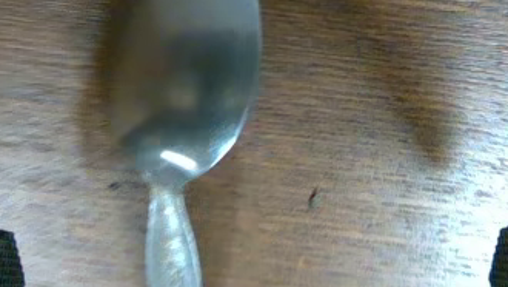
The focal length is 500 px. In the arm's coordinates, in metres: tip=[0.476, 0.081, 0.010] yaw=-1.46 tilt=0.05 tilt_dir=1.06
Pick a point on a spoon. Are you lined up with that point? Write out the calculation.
Spoon: pixel (185, 64)
Going straight down, the gripper lands at: (259, 200)
Offset right in the image ≈ -0.013 m
Offset up in the image ≈ 0.036 m
Image right, in the arm's axes = (cos(yaw), sin(yaw)) = (cos(-1.46), sin(-1.46)) = (0.111, -0.994)
Image up, in the arm's axes = (-sin(yaw), cos(yaw)) = (0.994, 0.111)
Move = offset right · image right + offset up · image up = -0.013 · (0.111, -0.994) + 0.036 · (0.994, 0.111) = (0.034, 0.017) m
Target = tip + move = (0.476, 0.081) + (0.034, 0.017) = (0.510, 0.098) m
Length of the move = √(0.034² + 0.017²) = 0.038 m
Lined up (within 0.02 m)? 0.038 ≥ 0.02, so no
